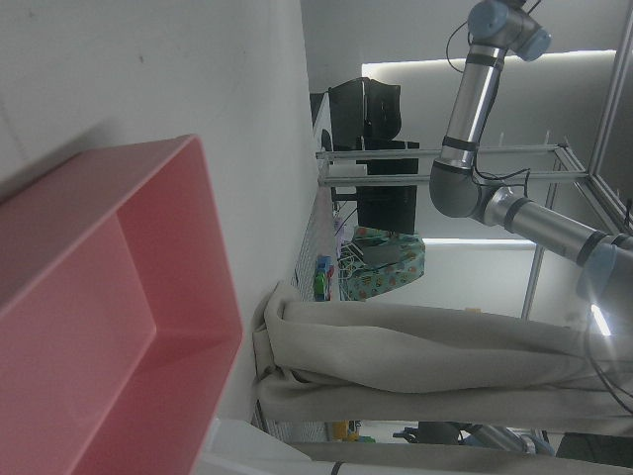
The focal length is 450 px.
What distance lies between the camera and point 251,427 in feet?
2.108

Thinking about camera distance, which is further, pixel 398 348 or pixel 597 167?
pixel 597 167

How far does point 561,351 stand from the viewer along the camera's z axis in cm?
89.8

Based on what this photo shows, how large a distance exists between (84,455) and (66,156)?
255 mm

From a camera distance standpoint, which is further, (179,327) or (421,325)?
(421,325)

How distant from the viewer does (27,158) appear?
1.098ft

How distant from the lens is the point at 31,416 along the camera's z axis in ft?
1.101

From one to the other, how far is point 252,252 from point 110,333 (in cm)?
45.5

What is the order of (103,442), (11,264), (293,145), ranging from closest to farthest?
1. (11,264)
2. (103,442)
3. (293,145)

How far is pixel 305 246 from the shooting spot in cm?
140.3

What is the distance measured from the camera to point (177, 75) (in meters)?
0.572

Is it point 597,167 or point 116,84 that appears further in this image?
point 597,167

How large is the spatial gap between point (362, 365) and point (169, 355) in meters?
0.439

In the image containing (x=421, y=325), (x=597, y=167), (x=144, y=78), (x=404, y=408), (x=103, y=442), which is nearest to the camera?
(x=103, y=442)

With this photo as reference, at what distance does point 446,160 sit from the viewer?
3.539ft

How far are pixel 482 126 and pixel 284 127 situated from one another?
0.470 metres

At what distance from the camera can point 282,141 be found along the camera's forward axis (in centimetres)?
111.4

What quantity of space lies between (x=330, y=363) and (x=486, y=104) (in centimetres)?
66.5

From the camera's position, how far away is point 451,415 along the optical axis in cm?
85.1

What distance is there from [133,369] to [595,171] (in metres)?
1.504

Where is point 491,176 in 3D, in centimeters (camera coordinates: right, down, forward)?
(42.5, -14.5, 112.7)

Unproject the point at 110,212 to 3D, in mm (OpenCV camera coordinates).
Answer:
(-123, -14, 269)

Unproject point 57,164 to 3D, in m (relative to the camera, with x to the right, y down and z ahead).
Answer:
(-0.209, -0.057, 0.366)
